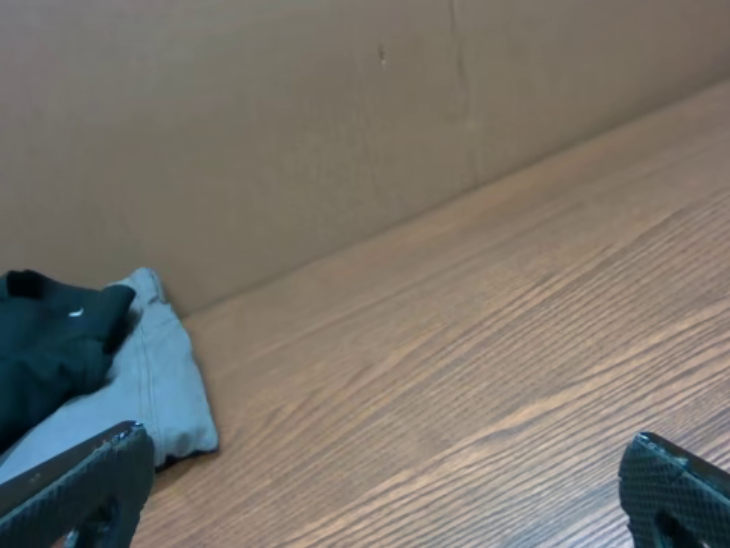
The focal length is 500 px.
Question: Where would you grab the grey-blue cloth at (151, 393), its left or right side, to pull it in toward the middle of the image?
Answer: right

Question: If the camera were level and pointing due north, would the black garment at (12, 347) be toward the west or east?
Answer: west

